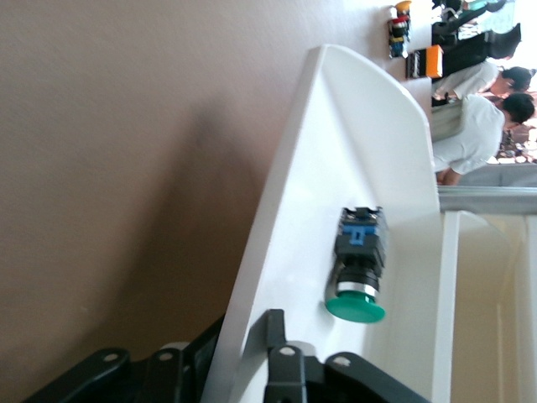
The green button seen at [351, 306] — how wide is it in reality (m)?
Around 0.037 m, I'd say.
